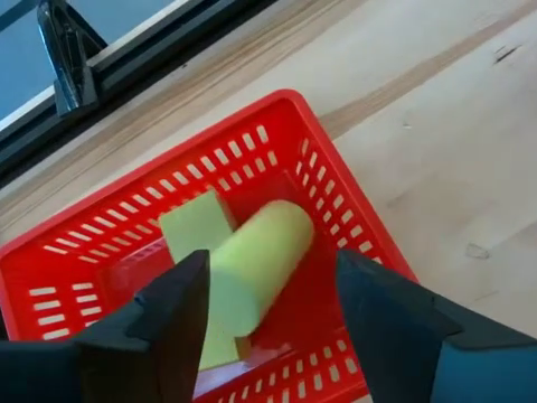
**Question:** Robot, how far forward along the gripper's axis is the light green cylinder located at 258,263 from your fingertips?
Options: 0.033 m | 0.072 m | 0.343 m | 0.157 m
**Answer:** 0.033 m

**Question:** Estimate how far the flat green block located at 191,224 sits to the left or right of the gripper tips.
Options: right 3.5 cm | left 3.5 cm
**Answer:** left 3.5 cm

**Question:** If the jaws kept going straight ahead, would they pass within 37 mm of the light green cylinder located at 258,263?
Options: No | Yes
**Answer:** Yes

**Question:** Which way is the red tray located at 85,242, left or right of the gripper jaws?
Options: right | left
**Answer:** left

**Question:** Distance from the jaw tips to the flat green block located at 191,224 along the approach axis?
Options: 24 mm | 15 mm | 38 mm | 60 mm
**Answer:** 60 mm

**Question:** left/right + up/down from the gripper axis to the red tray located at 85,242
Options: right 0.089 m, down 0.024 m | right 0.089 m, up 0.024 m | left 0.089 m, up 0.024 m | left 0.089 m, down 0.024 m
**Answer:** left 0.089 m, down 0.024 m

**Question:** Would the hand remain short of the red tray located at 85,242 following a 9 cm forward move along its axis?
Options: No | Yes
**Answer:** No

